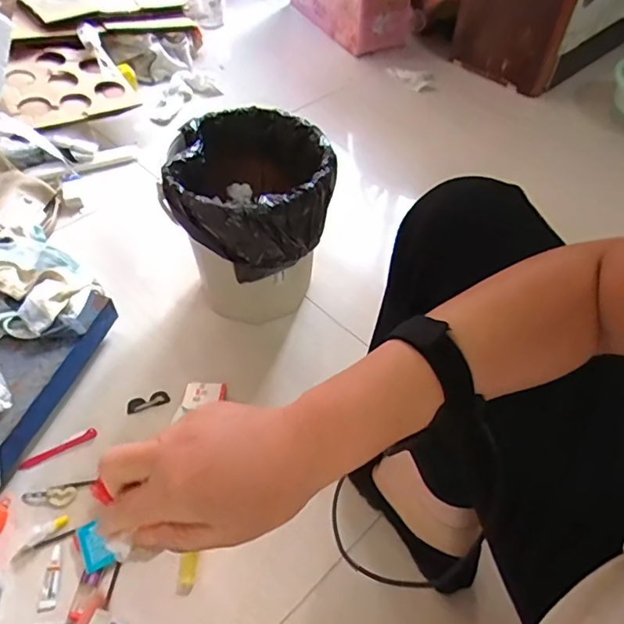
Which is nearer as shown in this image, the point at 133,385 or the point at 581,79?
the point at 133,385

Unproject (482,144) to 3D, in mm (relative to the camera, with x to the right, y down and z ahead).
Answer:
(381, -376, 1183)

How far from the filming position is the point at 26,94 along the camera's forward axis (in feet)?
3.814

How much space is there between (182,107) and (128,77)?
0.460 ft

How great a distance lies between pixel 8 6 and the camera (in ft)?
3.893

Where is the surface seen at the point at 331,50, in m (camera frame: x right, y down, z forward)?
(0.054, -0.713, 1.440)

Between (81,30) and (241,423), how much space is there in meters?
1.304

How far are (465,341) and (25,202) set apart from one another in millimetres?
966

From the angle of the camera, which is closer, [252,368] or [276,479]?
[276,479]

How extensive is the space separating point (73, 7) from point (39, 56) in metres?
0.185

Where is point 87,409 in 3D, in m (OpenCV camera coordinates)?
(-0.338, 0.147, 0.796)

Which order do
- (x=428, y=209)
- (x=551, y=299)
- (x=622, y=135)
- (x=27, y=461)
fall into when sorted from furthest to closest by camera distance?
(x=622, y=135), (x=27, y=461), (x=428, y=209), (x=551, y=299)

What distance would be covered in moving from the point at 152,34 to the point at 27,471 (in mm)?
1124

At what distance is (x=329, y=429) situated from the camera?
1.012 feet

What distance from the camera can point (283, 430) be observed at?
1.023ft

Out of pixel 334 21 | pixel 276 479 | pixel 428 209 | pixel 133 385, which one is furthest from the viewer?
pixel 334 21

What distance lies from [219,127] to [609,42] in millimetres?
1147

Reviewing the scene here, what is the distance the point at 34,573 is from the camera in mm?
648

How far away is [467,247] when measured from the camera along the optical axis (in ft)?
1.413

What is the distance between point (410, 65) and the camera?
136.5 cm

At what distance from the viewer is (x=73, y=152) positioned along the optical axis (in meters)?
1.128

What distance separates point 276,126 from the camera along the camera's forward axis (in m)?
0.797

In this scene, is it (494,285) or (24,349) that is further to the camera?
(24,349)
